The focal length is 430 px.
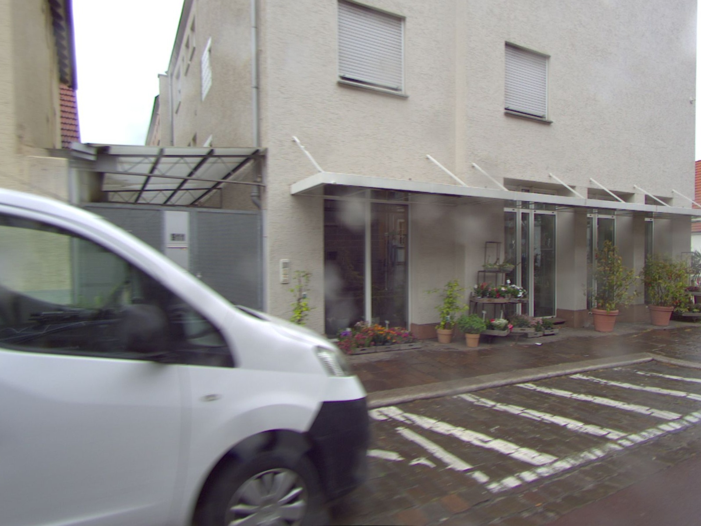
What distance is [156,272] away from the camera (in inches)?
77.7

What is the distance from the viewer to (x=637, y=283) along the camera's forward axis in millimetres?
10692

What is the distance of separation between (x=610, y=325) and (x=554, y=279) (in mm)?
1481

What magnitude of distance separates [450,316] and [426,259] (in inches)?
43.6

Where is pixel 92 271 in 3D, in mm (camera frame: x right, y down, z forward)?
(-1102, 34, 1895)

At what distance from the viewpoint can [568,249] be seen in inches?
375

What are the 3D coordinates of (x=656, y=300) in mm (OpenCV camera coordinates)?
(7583, 877, 10372)

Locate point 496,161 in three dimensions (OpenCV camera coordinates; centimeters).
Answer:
(288, -191, 838)

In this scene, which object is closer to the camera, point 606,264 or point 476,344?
point 476,344

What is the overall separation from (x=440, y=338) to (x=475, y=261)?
161cm

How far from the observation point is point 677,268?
9.67 m

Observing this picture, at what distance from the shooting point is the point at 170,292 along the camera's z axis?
78.2 inches

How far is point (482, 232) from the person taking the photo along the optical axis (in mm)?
8187

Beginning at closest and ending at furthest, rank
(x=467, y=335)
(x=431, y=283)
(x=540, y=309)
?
1. (x=467, y=335)
2. (x=431, y=283)
3. (x=540, y=309)

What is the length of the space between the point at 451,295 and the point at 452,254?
0.97 m

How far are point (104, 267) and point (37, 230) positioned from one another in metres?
0.27

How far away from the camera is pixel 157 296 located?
6.36ft

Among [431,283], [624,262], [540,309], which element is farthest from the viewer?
[624,262]

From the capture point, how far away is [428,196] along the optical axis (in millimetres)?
7900

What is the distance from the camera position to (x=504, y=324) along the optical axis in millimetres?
7602

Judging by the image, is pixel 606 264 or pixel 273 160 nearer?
pixel 273 160

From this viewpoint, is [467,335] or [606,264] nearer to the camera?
[467,335]

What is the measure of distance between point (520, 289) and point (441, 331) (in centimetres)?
172
